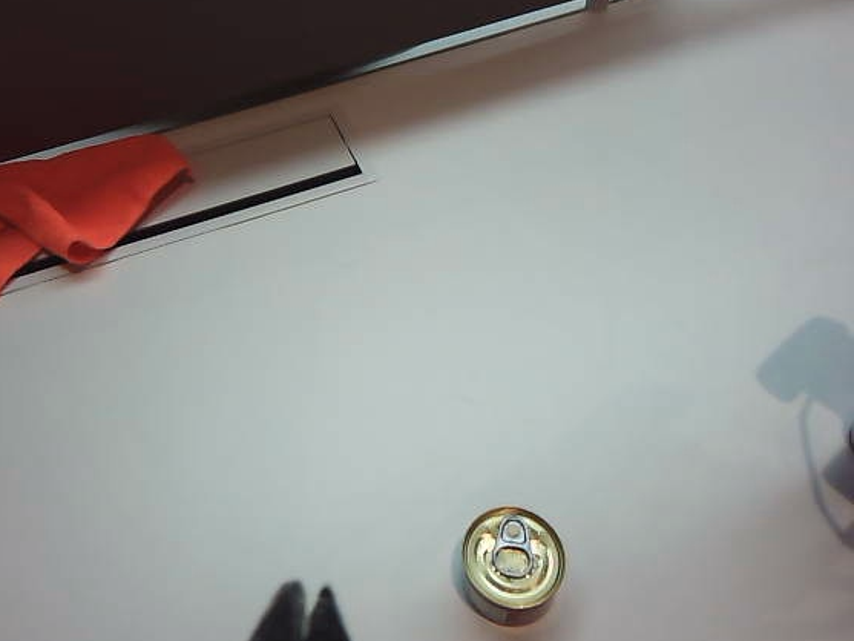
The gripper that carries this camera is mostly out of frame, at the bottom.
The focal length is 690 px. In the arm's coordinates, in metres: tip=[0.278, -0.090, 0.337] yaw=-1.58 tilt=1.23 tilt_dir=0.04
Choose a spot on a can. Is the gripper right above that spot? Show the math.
Can: at (511, 548)
Where the gripper would land: below the picture
Gap right in the picture ≈ 0.046 m
Gap up in the picture ≈ 0.113 m
Picture right, in the arm's axes = (cos(yaw), sin(yaw)) = (cos(-1.58), sin(-1.58)) = (-0.009, -1.000)
Picture up, in the arm's axes = (-sin(yaw), cos(yaw)) = (1.000, -0.009)
Move = gap right * picture right + gap up * picture up = 0.046 * (-0.009, -1.000) + 0.113 * (1.000, -0.009) = (0.113, -0.047) m
Goal = tip + move = (0.278, -0.090) + (0.113, -0.047) = (0.391, -0.137) m
Length of the move = sqrt(0.113^2 + (-0.047)^2) = 0.122 m
Lined up (within 0.02 m)? 0.122 >= 0.02, so no
